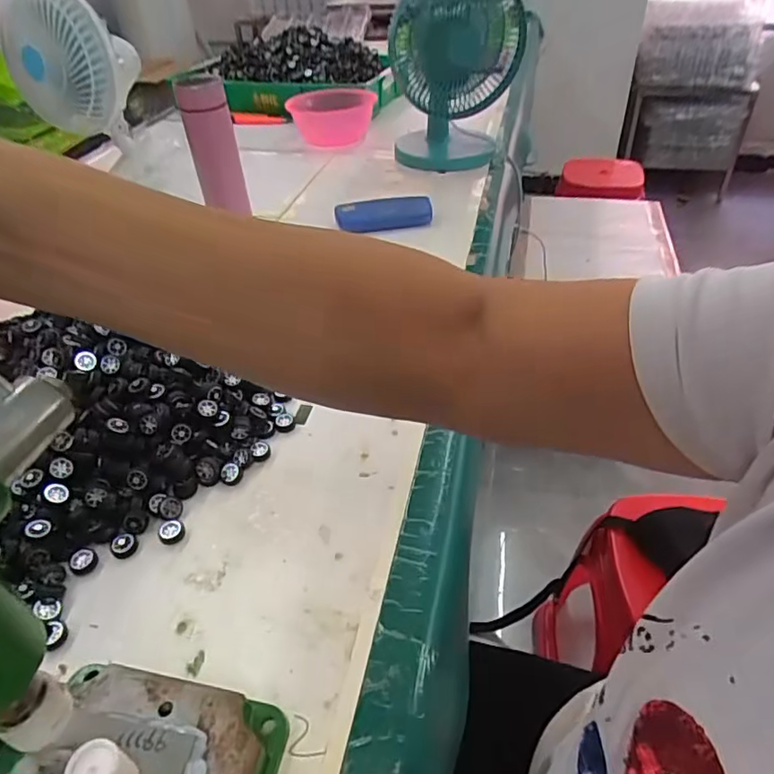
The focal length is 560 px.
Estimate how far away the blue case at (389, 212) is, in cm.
87.6
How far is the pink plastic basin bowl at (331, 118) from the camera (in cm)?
121.6
